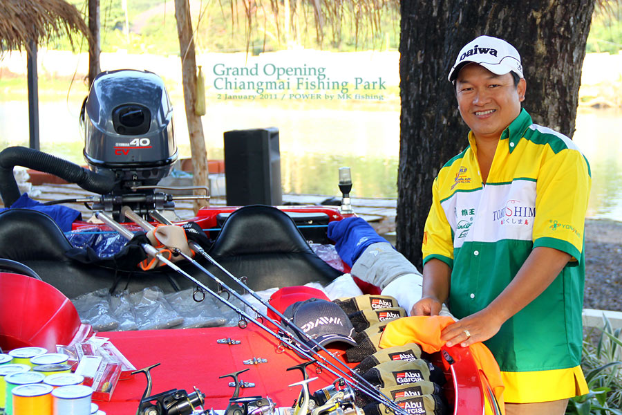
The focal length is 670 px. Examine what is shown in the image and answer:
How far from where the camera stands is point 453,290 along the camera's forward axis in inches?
93.3

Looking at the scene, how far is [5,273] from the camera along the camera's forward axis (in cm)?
254

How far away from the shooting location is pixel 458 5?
3.59 meters

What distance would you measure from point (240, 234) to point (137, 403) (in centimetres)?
189

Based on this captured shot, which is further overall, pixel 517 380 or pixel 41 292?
pixel 41 292

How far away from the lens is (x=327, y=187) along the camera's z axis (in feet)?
49.3

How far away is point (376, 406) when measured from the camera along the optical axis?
6.57ft

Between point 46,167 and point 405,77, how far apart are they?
2.17 metres

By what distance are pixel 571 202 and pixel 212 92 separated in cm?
2576

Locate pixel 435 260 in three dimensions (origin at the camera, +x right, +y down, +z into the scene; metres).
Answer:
(0.46, 0.20, 2.49)

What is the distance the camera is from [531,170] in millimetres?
2096

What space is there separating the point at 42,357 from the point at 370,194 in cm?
1200

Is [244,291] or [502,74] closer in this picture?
[502,74]

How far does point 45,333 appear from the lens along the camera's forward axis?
252cm

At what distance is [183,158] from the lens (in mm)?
12609

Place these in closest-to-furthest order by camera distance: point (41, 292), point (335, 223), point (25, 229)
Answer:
point (41, 292) < point (25, 229) < point (335, 223)

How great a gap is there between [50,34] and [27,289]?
695 centimetres

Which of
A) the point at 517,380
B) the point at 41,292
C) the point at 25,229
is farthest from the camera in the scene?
the point at 25,229

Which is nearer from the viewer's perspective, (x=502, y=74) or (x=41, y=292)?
(x=502, y=74)

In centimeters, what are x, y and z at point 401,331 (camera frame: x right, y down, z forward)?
(31, 42, 227)

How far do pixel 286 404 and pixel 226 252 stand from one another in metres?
1.84

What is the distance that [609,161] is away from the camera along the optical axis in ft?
56.4

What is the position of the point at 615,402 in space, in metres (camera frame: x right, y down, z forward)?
(1.66, 1.06, 3.66)
